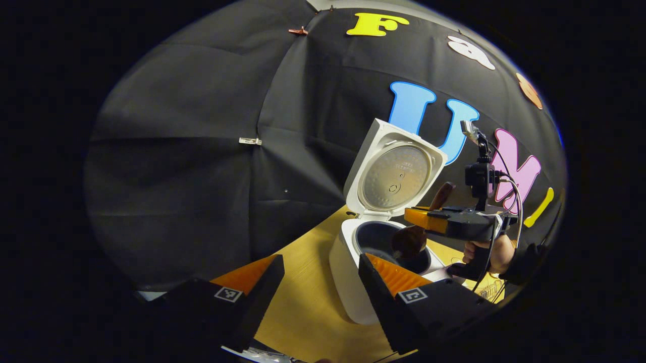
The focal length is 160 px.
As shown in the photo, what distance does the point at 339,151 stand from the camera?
2.111 ft

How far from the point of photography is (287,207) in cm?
79.3

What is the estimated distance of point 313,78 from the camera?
55.2 centimetres

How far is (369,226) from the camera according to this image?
377 millimetres

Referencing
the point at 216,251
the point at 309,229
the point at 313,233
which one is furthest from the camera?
the point at 309,229

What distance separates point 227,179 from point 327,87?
57.8 cm

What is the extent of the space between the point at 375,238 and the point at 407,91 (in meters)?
0.562

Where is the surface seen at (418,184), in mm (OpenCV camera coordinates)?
(251, -8, 373)

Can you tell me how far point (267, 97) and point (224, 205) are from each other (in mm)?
537

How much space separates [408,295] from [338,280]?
11.19 inches

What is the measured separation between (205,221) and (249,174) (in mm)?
295

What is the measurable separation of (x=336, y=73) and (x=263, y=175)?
587 mm

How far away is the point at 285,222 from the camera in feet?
2.676

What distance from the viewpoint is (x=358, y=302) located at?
20.6cm

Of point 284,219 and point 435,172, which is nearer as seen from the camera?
point 435,172

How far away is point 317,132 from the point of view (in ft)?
2.161

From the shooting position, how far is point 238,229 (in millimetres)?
654

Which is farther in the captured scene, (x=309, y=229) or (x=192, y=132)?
(x=309, y=229)

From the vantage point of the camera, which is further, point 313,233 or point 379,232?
point 313,233

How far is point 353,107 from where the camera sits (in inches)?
21.36

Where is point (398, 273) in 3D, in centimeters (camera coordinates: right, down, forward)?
(5.8, 7.4, 9.8)

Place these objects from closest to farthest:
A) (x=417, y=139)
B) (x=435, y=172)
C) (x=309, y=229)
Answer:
(x=417, y=139) < (x=435, y=172) < (x=309, y=229)

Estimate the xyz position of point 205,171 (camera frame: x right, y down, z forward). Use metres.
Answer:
(-0.417, -0.062, 0.462)
